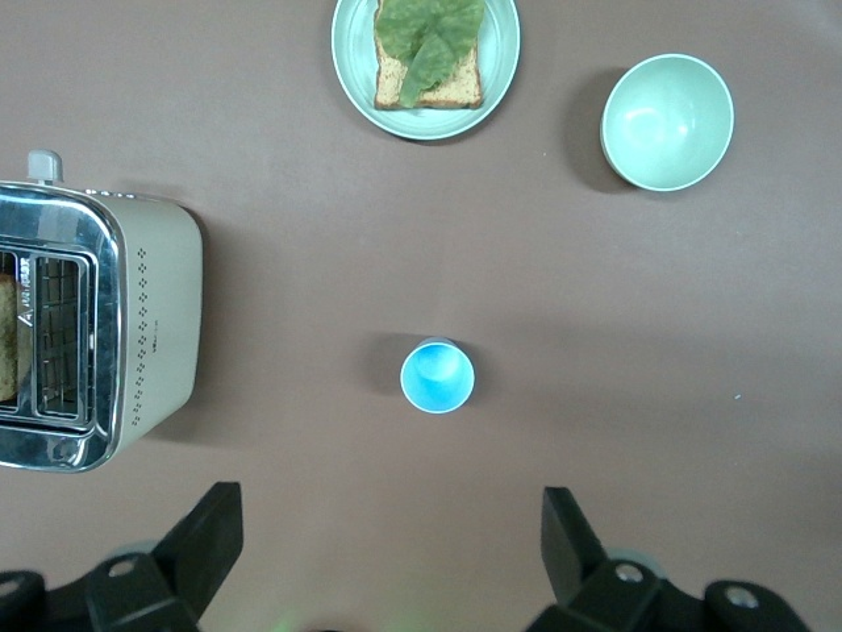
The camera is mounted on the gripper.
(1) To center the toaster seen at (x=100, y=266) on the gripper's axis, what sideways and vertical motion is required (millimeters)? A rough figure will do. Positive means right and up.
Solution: -262, 85
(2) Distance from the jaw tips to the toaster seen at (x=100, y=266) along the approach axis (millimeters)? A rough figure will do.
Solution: 268
